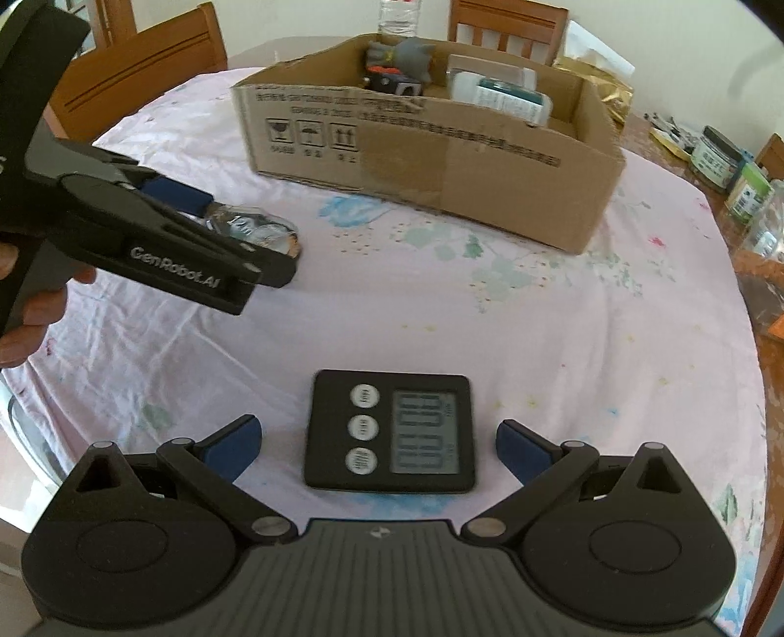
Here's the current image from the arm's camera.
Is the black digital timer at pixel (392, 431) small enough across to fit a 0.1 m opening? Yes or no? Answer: Yes.
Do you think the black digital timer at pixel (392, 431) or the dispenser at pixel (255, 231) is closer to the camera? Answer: The black digital timer.
